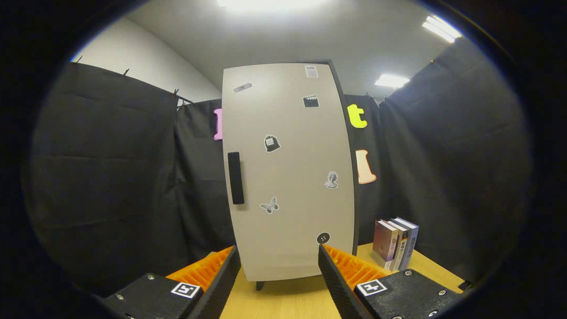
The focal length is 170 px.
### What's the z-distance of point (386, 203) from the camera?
114.1 cm

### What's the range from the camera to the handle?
35.1 cm

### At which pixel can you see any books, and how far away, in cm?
(391, 244), 46.5 cm

